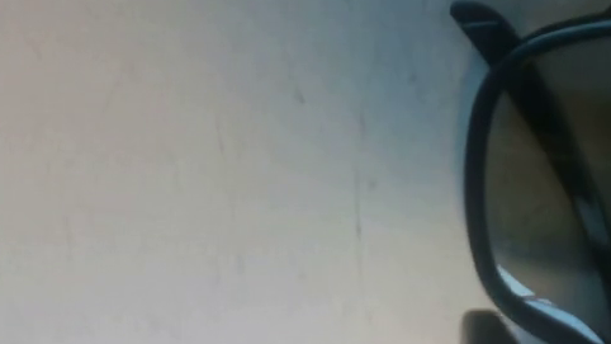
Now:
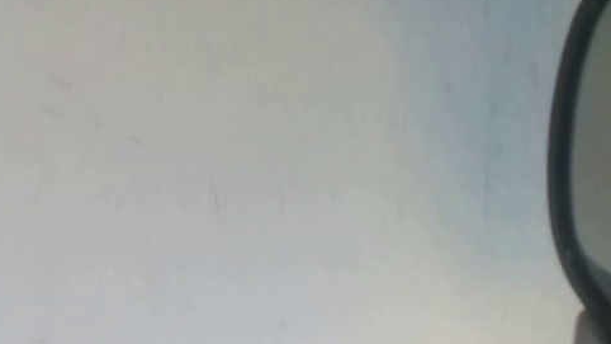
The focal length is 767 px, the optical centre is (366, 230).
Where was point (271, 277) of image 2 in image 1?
[54, 325]
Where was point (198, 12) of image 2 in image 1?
out of view
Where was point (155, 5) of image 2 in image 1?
out of view
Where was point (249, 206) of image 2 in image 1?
[13, 224]
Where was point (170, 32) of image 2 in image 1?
out of view
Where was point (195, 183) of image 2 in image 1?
out of view
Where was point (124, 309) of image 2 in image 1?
out of view
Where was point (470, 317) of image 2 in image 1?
out of view
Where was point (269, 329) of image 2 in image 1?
out of view
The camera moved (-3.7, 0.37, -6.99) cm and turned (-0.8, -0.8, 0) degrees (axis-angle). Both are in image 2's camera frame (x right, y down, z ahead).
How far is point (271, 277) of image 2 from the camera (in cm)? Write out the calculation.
In image 1: (54, 325)
Lens distortion: small
Without the rotation = (54, 325) rotated by (0.8, 0.8, 0) degrees = (67, 314)
Disparity in x = 67 - 271 = -204 px
Pixels from centre = 67 - 366 = -299 px
Depth = (focal length · move right - pixels from centre · move ahead) / disparity = (767 · (-3.7) - (-299) · (-6.99)) / (-204) = (-2837.9 - 2090.01) / (-204) = -4927.91 / (-204) = 24.2 cm
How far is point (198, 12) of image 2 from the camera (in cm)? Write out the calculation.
In image 1: out of view, so can't triangulate
Depth ≈ 21.9 cm
